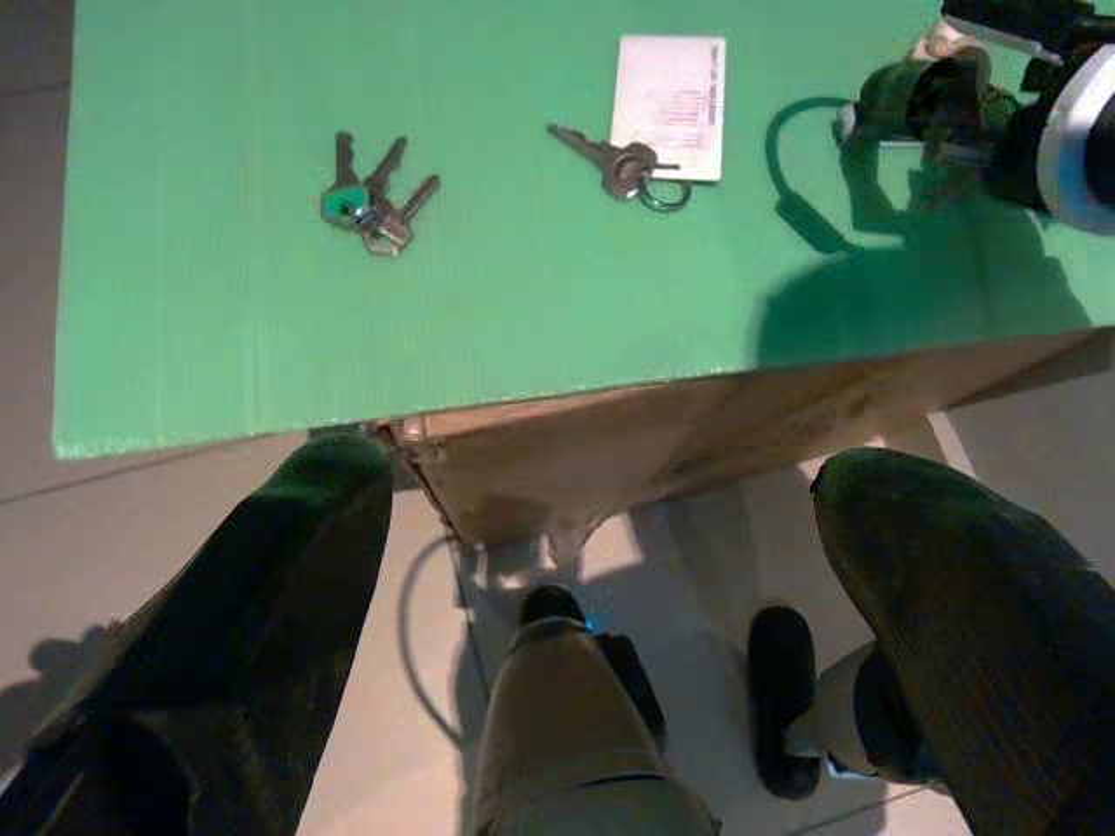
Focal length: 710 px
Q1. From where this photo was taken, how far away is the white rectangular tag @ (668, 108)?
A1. 12.7 in

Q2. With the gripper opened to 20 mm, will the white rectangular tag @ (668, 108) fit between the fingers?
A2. No

